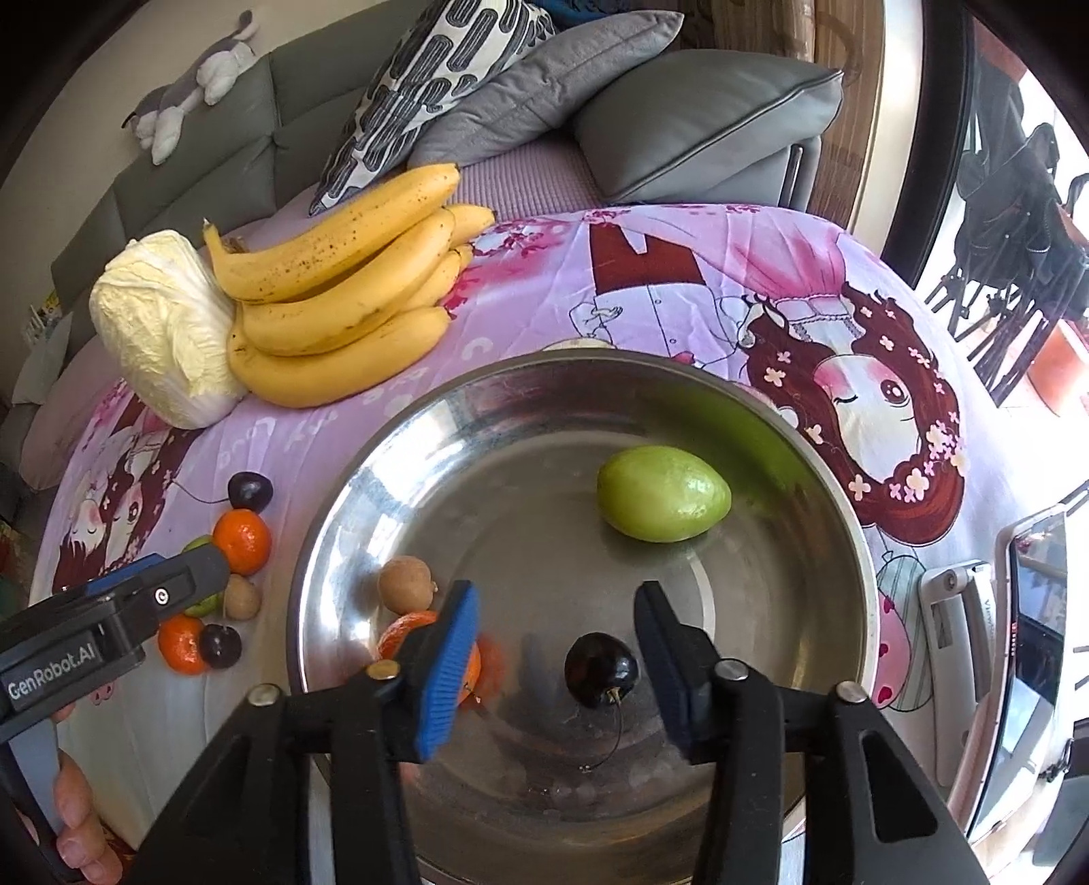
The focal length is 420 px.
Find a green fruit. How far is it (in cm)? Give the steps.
Location: (655, 493)
Endpoints: (664, 446), (664, 542)
Size in pixels = 542 - 446 = 96 px
Actual size ~ 3.7 cm
Distance from the camera = focal length * actual size / size in pixels = 420 * 3.7 / 96 = 16.2 cm
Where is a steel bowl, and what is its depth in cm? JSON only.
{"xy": [478, 480], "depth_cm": 20.3}
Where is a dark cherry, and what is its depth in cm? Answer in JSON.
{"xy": [599, 668], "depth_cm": 13.5}
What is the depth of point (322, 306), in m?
0.215
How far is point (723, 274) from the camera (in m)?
0.265
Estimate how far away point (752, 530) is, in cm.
17.0
